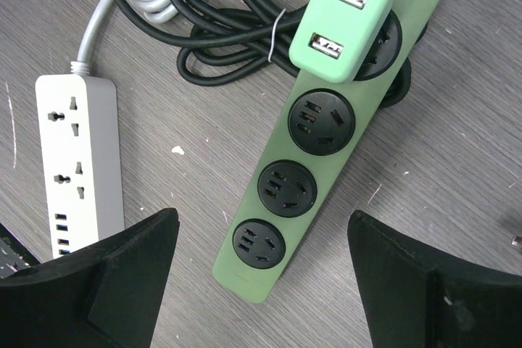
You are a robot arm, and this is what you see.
Question: Does `assert z(the plug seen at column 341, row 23) <= z(the white power strip seen at column 77, row 98)` pass, with z the distance along the camera's optical axis?
Answer: yes

Question: Does a push to the right in the image carry the white power strip seen at column 77, row 98 toward or away from the green socket strip seen at column 264, row 232?
Answer: toward

Question: If a box is put right beside the plug on its right-hand side in the picture, is it horizontally closer to the white power strip seen at column 77, row 98 than the plug is?
Answer: no

Question: Which statement about distance from the camera is true: the plug is nearer or the green socket strip seen at column 264, row 232 is nearer?
Answer: the plug is nearer

